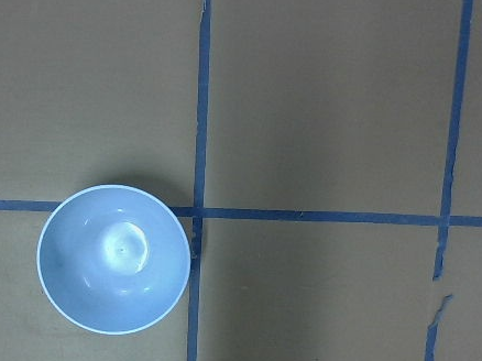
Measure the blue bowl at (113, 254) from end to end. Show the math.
Actual size ~ 13.5 cm
Endpoints: (37, 259), (189, 259)
Size in pixels = 189 - 37 = 152 px
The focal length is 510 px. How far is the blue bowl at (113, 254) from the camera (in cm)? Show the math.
Distance from the camera = focal length * actual size / size in pixels = 510 * 13.5 / 152 = 45.3 cm
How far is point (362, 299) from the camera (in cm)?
51.1
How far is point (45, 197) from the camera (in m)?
0.500
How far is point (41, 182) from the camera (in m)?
0.497
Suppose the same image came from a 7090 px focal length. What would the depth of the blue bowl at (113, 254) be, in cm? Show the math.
Distance from the camera = focal length * actual size / size in pixels = 7090 * 13.5 / 152 = 629.7 cm
